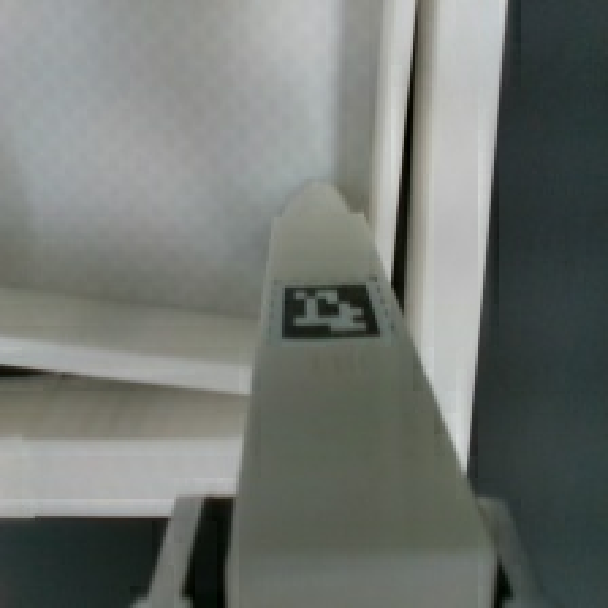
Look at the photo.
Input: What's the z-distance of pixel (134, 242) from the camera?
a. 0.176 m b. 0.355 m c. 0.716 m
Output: a
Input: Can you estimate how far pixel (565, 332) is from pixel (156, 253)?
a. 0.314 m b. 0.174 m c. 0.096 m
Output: b
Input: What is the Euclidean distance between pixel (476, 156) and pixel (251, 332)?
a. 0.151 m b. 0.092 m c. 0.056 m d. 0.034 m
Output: b
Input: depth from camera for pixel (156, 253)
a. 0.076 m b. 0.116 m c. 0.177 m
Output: c
